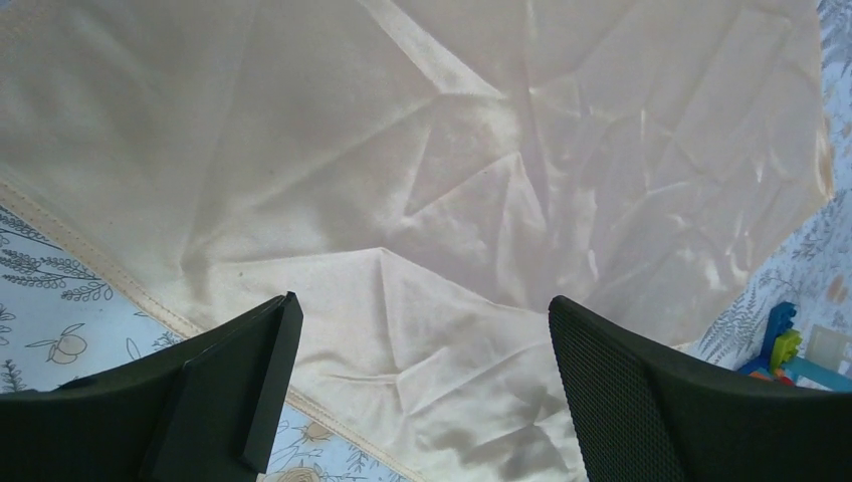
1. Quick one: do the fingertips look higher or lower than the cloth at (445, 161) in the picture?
lower
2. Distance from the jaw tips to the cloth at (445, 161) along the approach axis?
roughly 4.0 in
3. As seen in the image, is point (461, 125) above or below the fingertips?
above
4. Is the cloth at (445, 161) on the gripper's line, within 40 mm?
yes
